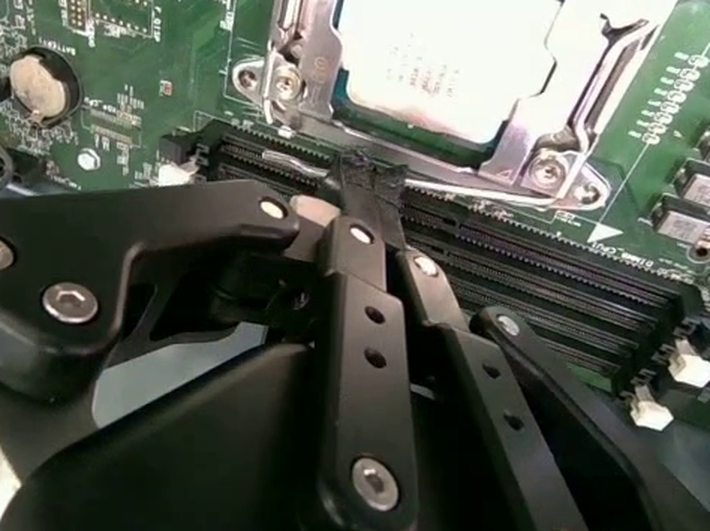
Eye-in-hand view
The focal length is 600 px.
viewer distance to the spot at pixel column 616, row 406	19 centimetres
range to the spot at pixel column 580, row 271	17 centimetres
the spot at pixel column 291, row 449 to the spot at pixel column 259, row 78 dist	11 centimetres
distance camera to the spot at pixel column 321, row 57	14 centimetres
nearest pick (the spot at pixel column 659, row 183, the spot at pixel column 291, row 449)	The spot at pixel column 291, row 449
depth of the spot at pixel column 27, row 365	6 centimetres
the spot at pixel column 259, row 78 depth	16 centimetres
